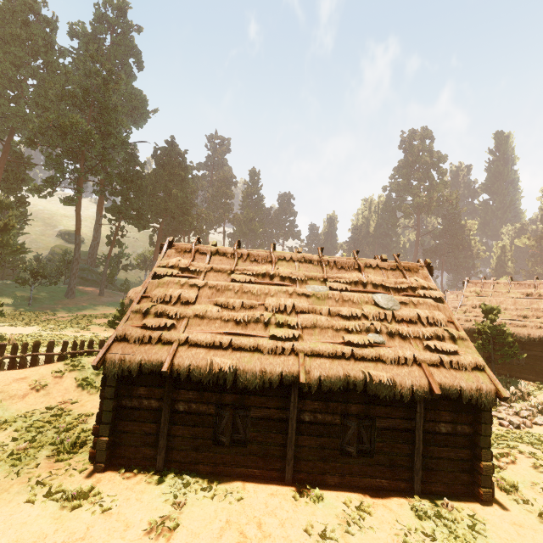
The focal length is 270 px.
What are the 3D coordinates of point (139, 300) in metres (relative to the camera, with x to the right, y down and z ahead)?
(-4.99, 1.11, 10.27)

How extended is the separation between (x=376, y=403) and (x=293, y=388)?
2.72 meters

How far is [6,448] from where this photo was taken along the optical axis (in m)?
8.88

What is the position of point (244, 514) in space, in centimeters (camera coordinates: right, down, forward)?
(-69, 628, 701)

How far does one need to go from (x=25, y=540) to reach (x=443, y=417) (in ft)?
36.7

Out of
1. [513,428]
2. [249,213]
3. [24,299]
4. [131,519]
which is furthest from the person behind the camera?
[249,213]

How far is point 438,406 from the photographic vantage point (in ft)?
28.5

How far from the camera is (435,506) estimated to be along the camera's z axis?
25.7ft

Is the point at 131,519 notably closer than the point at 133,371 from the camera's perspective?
Yes

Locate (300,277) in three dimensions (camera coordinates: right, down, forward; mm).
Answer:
(1260, 237, 11688)

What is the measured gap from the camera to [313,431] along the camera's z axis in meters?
8.59

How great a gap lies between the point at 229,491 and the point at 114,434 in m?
3.99

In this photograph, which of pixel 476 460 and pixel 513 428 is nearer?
pixel 476 460

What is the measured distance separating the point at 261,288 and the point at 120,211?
4091cm

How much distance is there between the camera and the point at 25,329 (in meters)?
21.6

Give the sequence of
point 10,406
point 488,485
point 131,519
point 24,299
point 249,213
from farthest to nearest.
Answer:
point 249,213, point 24,299, point 10,406, point 488,485, point 131,519

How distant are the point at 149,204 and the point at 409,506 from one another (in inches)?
2036

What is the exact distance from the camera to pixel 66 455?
878 centimetres

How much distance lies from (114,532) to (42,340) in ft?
57.3

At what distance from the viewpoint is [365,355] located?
8.87 m

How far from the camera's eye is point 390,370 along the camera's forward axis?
28.3ft

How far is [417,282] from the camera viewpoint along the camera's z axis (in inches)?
468

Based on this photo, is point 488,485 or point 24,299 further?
point 24,299
